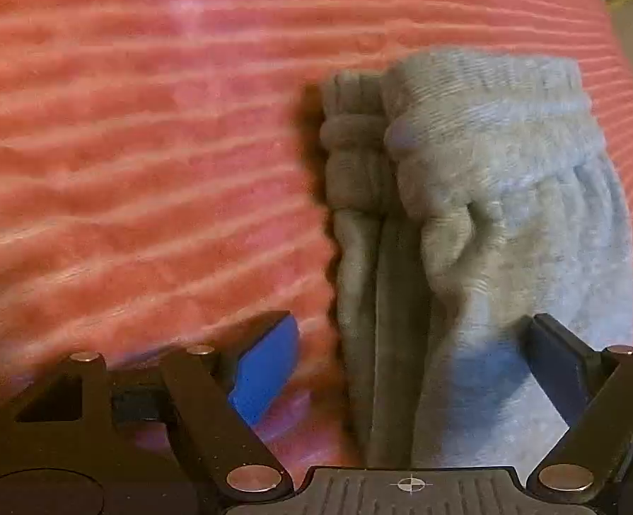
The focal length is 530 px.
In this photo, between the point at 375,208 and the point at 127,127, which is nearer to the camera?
the point at 127,127

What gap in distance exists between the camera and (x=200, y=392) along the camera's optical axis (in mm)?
89

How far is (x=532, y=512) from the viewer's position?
0.184 feet

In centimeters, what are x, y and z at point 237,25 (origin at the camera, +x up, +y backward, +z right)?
(7.2, -15.5, -2.7)

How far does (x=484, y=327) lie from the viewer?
12.8cm

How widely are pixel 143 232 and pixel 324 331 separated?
0.06m

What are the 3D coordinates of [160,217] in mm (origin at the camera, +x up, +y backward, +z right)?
(9, -131, -40)

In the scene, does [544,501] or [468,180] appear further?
[468,180]

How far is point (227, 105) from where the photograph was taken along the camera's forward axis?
0.489 ft

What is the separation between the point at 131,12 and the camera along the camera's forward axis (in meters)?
0.13

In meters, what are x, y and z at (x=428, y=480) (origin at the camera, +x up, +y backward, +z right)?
(-0.030, -0.065, 0.014)

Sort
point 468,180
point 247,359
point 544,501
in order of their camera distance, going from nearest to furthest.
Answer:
point 544,501 → point 247,359 → point 468,180

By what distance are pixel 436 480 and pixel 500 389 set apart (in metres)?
0.07

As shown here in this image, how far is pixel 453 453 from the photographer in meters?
0.14

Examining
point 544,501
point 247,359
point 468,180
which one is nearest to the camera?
point 544,501

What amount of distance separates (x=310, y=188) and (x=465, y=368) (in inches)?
2.89

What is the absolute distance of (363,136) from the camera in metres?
0.16

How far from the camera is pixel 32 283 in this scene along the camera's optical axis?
4.34 inches

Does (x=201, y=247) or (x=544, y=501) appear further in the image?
(x=201, y=247)

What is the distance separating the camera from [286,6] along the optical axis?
0.560 ft

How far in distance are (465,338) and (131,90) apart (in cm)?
10.8

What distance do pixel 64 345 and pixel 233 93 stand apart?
86mm

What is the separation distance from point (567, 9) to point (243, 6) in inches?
14.16
